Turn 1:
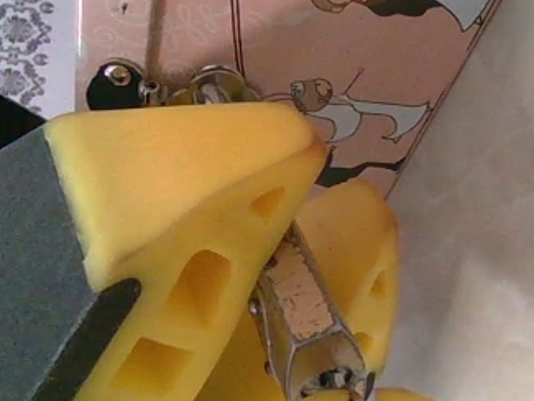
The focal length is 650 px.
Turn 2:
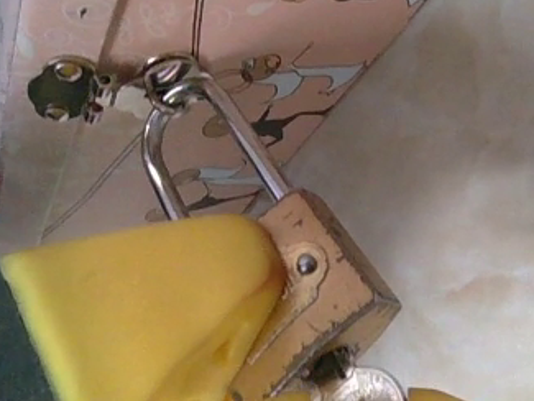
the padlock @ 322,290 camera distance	3.9 inches
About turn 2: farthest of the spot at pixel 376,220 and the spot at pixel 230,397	The spot at pixel 376,220
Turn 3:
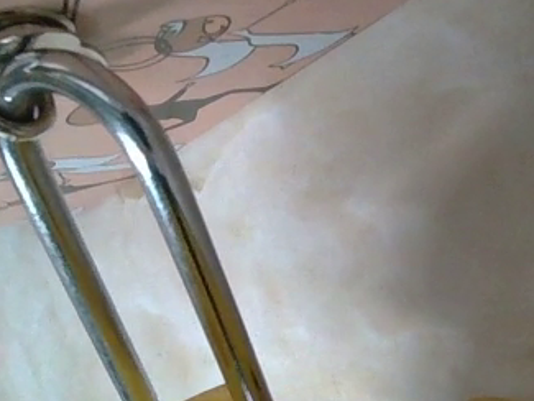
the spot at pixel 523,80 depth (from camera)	3.3 inches
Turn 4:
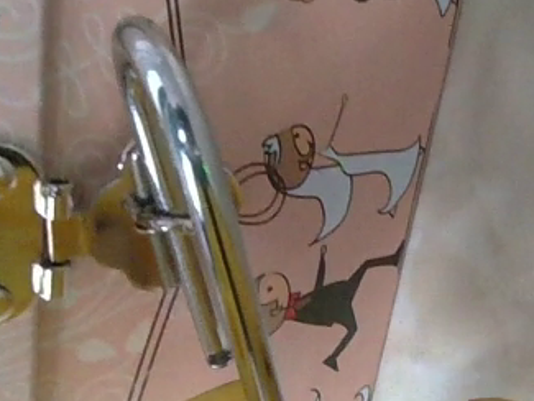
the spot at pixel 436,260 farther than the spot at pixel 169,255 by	1.1 inches
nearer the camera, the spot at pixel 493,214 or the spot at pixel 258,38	The spot at pixel 258,38
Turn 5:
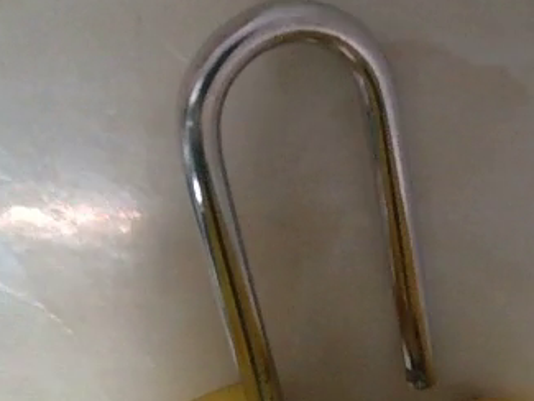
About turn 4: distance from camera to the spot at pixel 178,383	4.5 inches
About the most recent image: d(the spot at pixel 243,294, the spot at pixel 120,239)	0.7 inches
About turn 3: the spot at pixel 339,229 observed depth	4.5 inches
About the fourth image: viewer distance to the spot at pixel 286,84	3.8 inches
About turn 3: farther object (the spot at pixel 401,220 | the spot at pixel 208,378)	The spot at pixel 208,378
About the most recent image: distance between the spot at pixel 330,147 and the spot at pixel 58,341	1.9 inches
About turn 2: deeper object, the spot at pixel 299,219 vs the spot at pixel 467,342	The spot at pixel 467,342
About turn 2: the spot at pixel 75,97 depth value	5.6 inches
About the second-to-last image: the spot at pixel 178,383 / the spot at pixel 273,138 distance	1.8 inches
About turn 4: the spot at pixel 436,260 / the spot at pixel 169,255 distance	2.1 inches
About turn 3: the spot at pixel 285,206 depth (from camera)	4.9 inches
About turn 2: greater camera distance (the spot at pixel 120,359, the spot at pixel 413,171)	The spot at pixel 413,171
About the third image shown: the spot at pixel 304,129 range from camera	4.6 inches
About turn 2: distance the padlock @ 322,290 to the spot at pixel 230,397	0.9 inches
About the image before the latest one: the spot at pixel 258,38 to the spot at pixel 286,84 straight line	0.3 inches
